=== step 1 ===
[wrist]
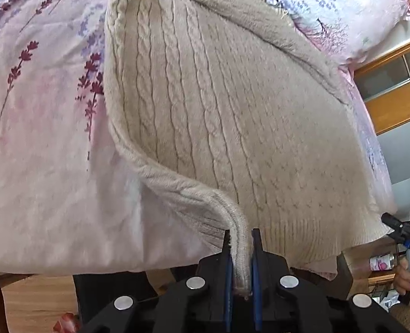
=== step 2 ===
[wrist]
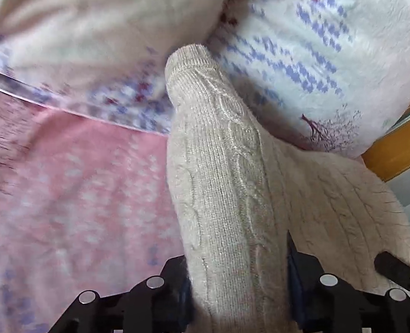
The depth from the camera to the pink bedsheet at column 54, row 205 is 12.4 centimetres.
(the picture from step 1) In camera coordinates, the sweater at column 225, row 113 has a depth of 17.7 centimetres.
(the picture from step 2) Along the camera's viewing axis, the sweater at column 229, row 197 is 9.2 centimetres out.
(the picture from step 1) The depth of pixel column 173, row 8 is 19.0 centimetres.
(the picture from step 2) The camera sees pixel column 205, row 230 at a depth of 8.9 centimetres.
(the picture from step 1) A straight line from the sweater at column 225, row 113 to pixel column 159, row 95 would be 5.4 centimetres long.
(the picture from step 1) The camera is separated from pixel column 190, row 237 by 13.5 centimetres.
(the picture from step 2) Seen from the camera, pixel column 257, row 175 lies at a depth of 9.9 centimetres.
